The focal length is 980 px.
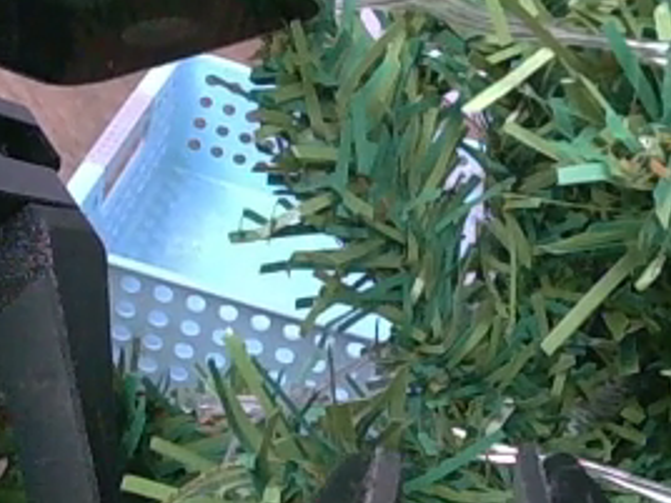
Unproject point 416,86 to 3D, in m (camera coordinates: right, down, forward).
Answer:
(0.011, -0.023, 0.133)

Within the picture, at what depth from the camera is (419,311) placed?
0.478 feet

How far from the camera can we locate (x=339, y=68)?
5.44 inches

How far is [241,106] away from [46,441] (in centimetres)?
47.9

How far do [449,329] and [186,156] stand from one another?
1.637 feet

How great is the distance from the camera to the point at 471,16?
12.2 cm

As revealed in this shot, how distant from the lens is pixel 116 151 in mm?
498

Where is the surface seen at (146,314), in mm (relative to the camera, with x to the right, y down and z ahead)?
(-85, 27, 460)

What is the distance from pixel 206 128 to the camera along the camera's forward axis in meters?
0.624

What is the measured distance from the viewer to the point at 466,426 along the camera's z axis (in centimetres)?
15.0

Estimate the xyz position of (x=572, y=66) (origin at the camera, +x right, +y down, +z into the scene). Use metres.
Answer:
(0.027, -0.021, 0.109)

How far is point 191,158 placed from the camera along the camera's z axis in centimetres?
63.1

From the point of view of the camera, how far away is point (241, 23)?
13.5 centimetres

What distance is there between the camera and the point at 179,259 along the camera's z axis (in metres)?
0.579
